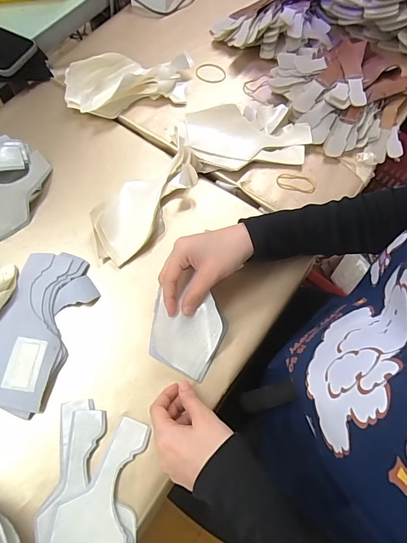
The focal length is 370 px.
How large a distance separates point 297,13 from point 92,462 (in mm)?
709

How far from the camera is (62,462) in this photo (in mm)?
381

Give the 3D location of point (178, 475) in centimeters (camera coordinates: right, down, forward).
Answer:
(-2.4, 18.1, 34.0)

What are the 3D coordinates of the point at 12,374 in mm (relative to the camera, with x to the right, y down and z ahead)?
(-210, 112, 397)

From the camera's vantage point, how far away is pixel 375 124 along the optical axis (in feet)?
1.813

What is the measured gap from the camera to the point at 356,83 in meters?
0.543

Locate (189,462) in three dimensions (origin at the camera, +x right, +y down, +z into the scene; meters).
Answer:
(-0.013, 0.164, 0.329)

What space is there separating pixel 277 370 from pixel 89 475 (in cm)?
23.5

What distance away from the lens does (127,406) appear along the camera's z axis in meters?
0.410

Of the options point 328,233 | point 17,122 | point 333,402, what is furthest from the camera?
point 17,122

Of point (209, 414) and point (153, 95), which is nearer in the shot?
point (209, 414)

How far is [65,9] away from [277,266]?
581mm

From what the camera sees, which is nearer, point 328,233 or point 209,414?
point 209,414

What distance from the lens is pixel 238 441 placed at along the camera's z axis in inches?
18.18

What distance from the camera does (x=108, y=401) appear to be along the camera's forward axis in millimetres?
414

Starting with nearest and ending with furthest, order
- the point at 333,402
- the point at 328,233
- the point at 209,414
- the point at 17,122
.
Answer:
the point at 333,402, the point at 209,414, the point at 328,233, the point at 17,122

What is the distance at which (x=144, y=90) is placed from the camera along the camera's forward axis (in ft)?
1.820

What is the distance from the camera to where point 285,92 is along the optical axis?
0.560 metres

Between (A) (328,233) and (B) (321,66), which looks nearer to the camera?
(A) (328,233)

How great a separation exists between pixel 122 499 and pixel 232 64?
63.4 cm

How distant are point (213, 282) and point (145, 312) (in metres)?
0.101

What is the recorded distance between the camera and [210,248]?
0.407 m

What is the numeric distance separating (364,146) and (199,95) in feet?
0.853
